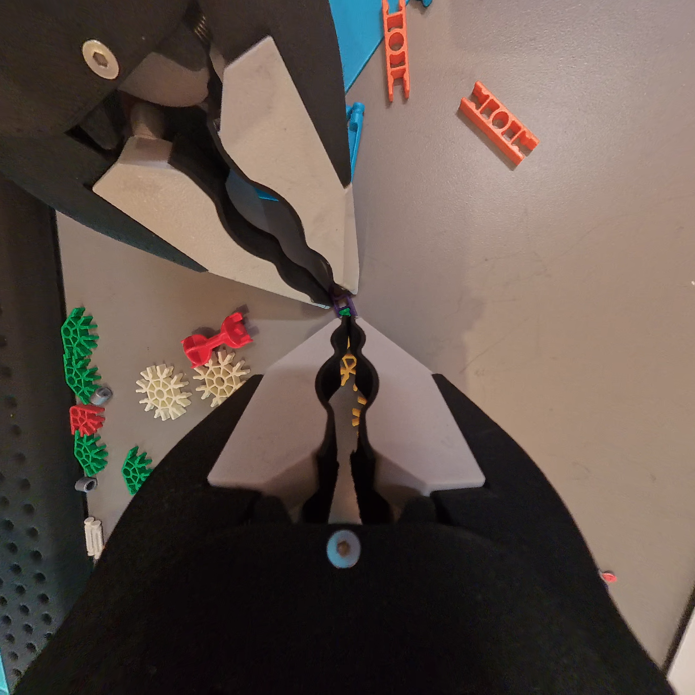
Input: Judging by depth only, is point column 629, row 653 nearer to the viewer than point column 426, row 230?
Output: Yes
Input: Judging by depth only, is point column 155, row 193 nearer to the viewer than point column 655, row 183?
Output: Yes
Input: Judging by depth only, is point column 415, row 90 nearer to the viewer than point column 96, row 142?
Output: No
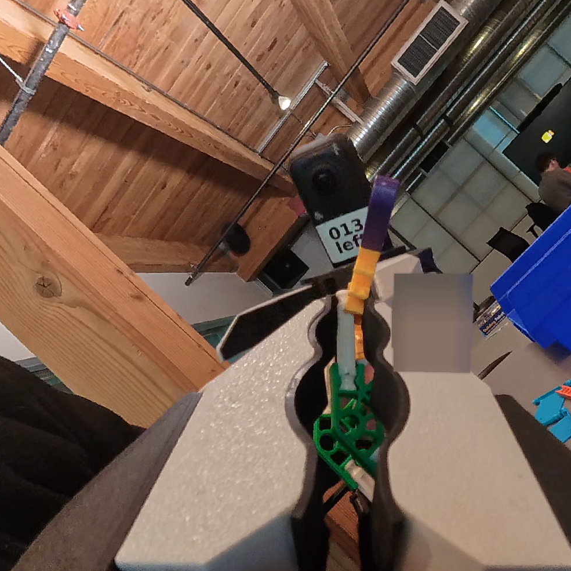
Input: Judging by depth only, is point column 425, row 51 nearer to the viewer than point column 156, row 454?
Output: No
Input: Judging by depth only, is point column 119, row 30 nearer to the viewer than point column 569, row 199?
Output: Yes
